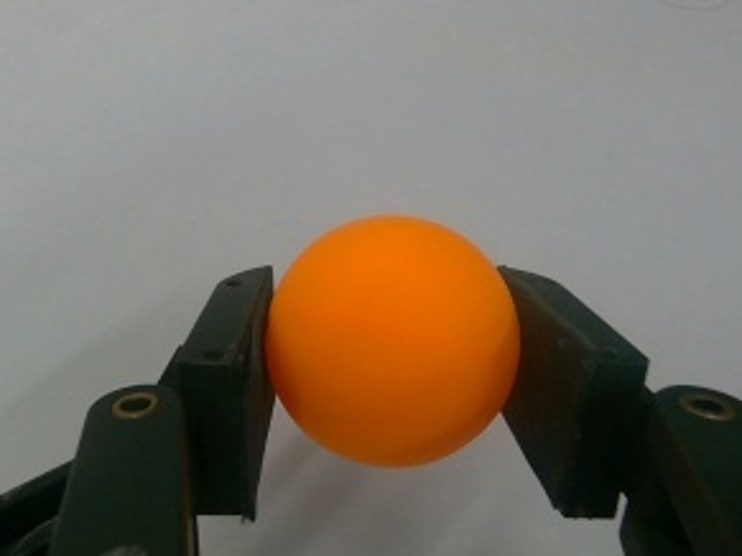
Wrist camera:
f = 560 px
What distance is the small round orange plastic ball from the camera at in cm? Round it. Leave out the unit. 8
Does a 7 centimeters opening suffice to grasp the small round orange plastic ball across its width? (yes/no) yes
